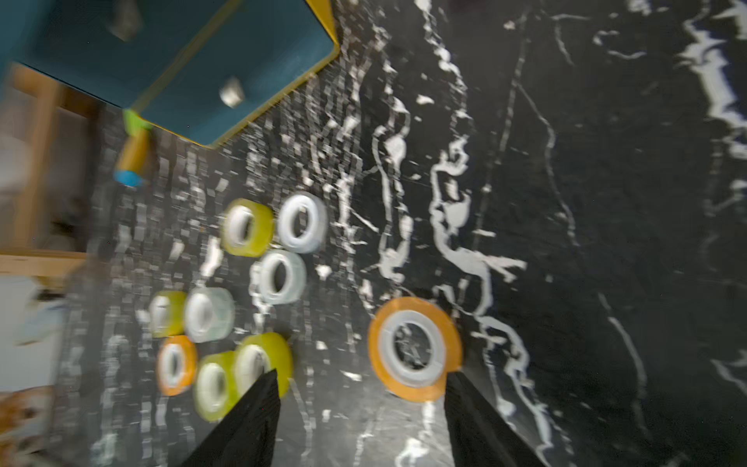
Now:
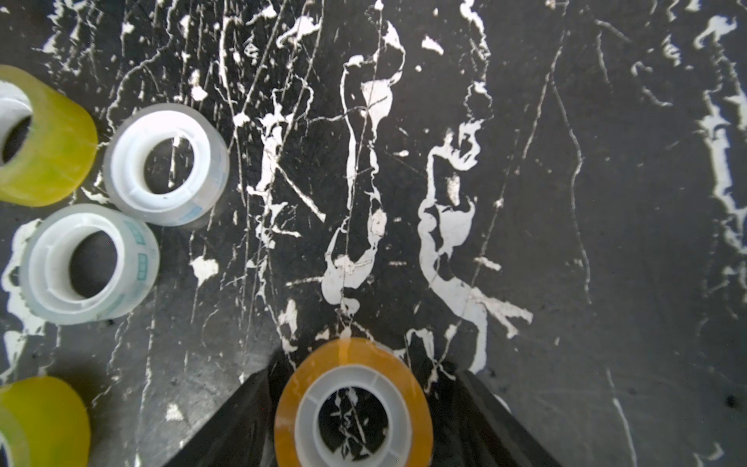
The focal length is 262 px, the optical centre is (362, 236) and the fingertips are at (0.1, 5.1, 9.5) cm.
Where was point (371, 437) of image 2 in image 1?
[422, 355]
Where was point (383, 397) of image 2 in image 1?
[426, 328]
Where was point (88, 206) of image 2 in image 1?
[274, 250]
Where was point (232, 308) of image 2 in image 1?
[338, 289]
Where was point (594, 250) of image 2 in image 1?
[574, 202]
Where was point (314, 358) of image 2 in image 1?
[383, 310]
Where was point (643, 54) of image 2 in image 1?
[606, 22]
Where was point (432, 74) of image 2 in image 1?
[428, 118]
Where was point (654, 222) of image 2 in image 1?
[637, 163]
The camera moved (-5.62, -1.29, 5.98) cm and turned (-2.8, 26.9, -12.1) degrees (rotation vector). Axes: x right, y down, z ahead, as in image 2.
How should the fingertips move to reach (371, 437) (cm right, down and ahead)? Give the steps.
Match in image 1: (422, 355)
Lens distortion: small
Without the rotation = (422, 355) rotated by (2.8, -26.9, 12.1) degrees = (272, 339)
Parallax in x = 272 - 371 = -99 px
Pixels from centre = 272 - 362 = -90 px
Depth = (focal length * move right - pixels from centre * move ahead) / parallax = (262 * (-5.62) - (-90) * 5.98) / (-99) = (-1472.44 - (-538.2)) / (-99) = -934.24 / (-99) = 9.4 cm
Right of the camera ~ 0.3 cm
Down from the camera ~ 6.8 cm
From the fingertips = (right, down, depth) - fingertips = (0.3, 6.8, 9.4) - (0.1, 5.1, 9.5) = (0.2, 1.7, -0.1) cm
Between the fingers? maybe
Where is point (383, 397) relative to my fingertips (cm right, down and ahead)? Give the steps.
Match in image 1: (426, 328)
Lens distortion: small
Without the rotation = (426, 328) rotated by (2.8, -26.9, 12.1) degrees = (282, 313)
Parallax in x = 282 - 383 = -101 px
Pixels from centre = 282 - 362 = -80 px
Depth = (focal length * move right - pixels from centre * move ahead) / parallax = (262 * (-5.62) - (-80) * 5.98) / (-101) = (-1472.44 - (-478.4)) / (-101) = -994.04 / (-101) = 9.8 cm
Right of the camera ~ 0.8 cm
Down from the camera ~ 5.6 cm
From the fingertips = (right, down, depth) - fingertips = (0.8, 5.6, 9.8) - (0.1, 5.1, 9.5) = (0.7, 0.5, 0.3) cm
Between the fingers? yes
